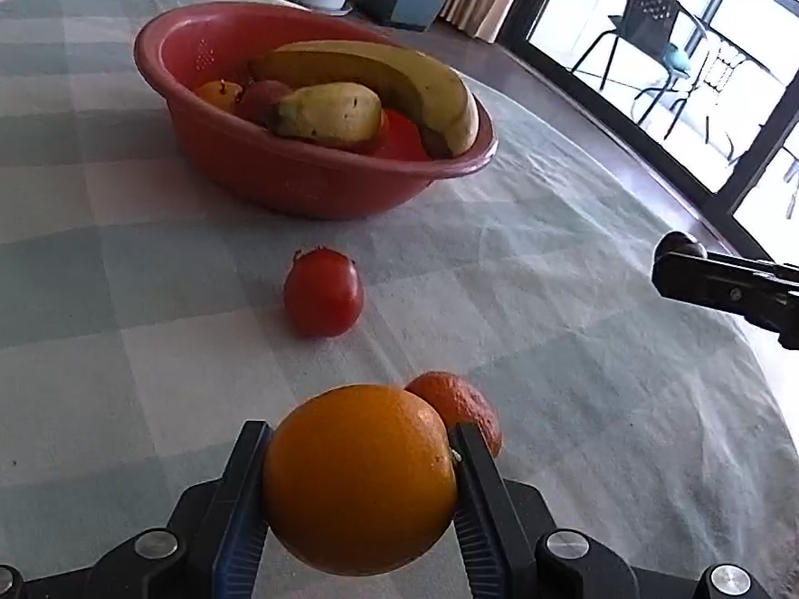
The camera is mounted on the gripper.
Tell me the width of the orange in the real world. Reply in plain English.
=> The width of the orange is 3.5 cm.
